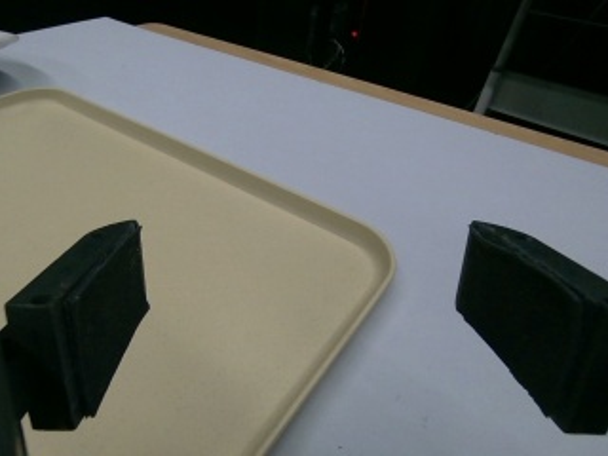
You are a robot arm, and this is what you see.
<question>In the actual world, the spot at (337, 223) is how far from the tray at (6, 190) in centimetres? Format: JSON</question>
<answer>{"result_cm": 22.4}</answer>
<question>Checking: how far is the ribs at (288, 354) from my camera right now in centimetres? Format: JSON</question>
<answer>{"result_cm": null}</answer>
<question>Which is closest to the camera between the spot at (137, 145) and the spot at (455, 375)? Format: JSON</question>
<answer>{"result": "spot at (455, 375)"}</answer>
